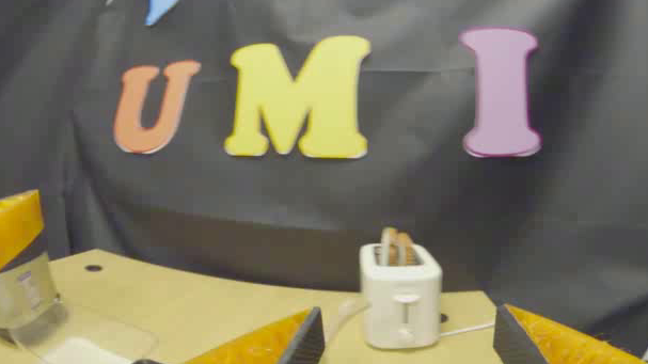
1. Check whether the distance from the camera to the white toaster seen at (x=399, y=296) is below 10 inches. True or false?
false
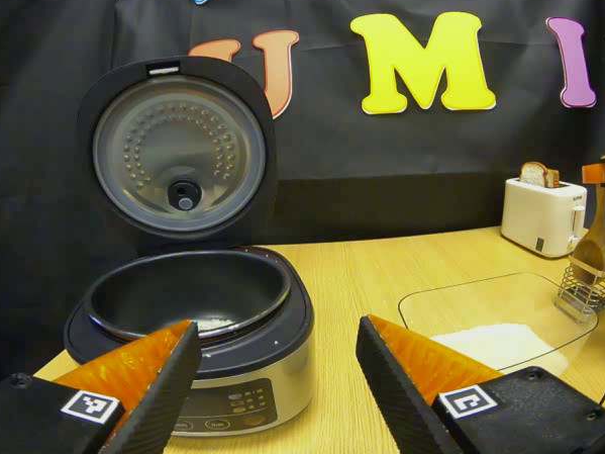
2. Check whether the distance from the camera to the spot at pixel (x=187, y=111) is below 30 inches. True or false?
true
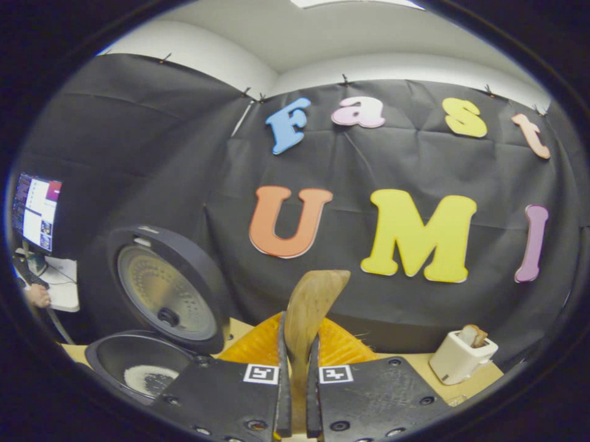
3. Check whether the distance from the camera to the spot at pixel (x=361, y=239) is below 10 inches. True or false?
false
